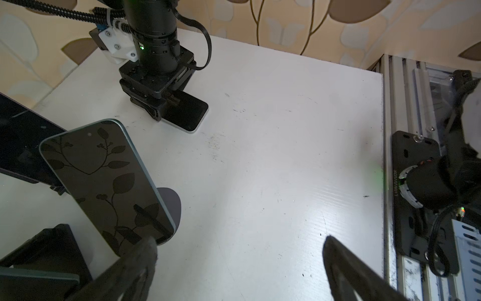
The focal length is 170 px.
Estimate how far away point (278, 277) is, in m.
0.229
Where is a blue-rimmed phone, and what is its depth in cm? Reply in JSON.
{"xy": [104, 179], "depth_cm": 17.3}
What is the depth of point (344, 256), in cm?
7.5
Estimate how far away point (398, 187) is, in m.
0.264
